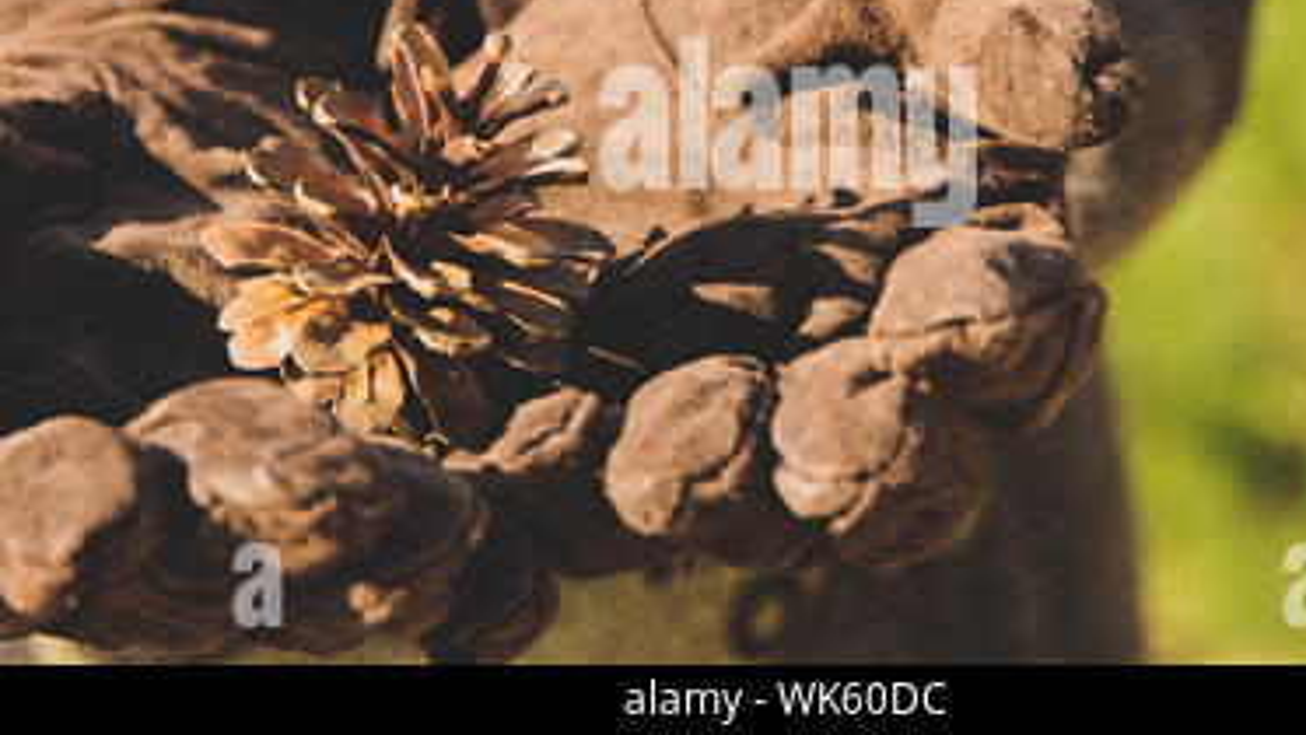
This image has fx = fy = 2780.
Quick one: depth of the dried pine cone @ (418,250) (meters)?
Answer:
0.607
Who's farther from the camera here, pixel (110,572) or pixel (603,162)?
Answer:
pixel (603,162)
Depth estimate for the brown leather glove @ (817,271), please. In meters, please.
Answer:
0.602
Quick one: depth of pixel (821,519) (meters)?
Answer:
0.558
Let me know the depth of pixel (660,180). In meters, please.
Answer:
0.633
How far is the brown leather glove @ (817,271) from the dried pine cone @ (418,250) (meters)?
Answer:
0.087
